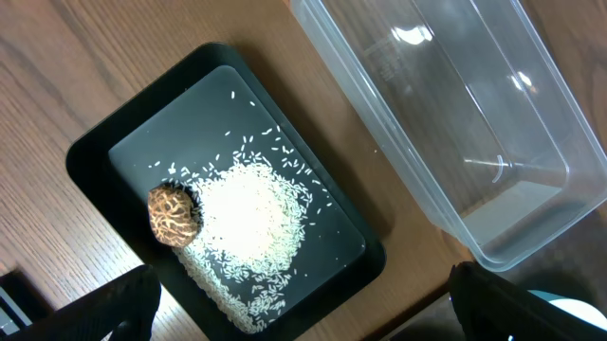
By how much, and which way, is the black tray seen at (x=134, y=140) off to the side of the gripper? 0.175 m to the left
How far forward, along the gripper's axis, is the black tray from the tips of the jaws? 0.223 m
